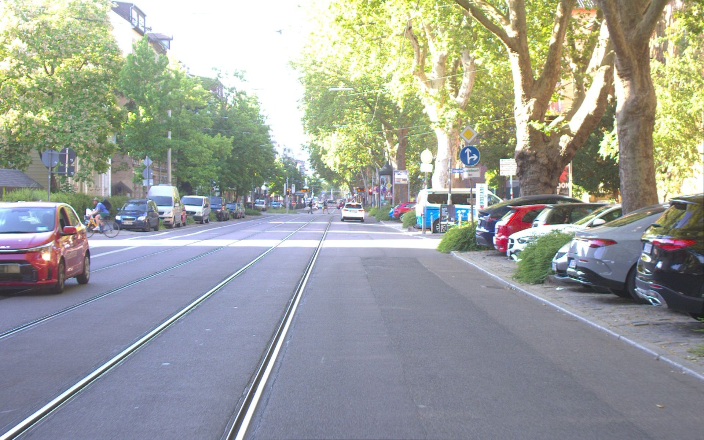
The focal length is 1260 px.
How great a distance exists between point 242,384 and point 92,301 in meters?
9.01

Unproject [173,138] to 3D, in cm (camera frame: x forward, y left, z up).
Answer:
(6774, 947, 414)

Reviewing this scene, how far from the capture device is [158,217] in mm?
62025

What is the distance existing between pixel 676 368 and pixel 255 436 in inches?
222

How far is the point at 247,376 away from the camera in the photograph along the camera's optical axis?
36.0 feet

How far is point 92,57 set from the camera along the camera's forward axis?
2858 inches

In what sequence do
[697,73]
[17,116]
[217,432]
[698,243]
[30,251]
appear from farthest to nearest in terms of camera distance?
[17,116], [697,73], [30,251], [698,243], [217,432]

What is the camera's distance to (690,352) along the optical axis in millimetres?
13085

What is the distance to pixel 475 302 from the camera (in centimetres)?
1969

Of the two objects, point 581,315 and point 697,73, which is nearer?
point 581,315

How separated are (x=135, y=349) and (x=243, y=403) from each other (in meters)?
3.78

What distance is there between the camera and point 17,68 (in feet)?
225

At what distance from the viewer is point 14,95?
68.1 m

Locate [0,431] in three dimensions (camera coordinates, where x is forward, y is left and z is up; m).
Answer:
(8.33, 2.31, -1.42)

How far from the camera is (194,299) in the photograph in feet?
63.0

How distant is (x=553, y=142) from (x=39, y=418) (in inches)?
1157

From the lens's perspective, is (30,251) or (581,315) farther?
(30,251)

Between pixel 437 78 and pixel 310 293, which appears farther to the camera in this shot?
pixel 437 78

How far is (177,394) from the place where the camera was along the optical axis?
9.85 meters

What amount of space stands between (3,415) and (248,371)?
2859 mm

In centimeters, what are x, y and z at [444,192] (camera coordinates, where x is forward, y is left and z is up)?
(5736, -433, 106)

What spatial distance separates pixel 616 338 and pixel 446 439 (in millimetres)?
7263

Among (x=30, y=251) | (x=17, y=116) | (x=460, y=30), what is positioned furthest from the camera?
(x=17, y=116)
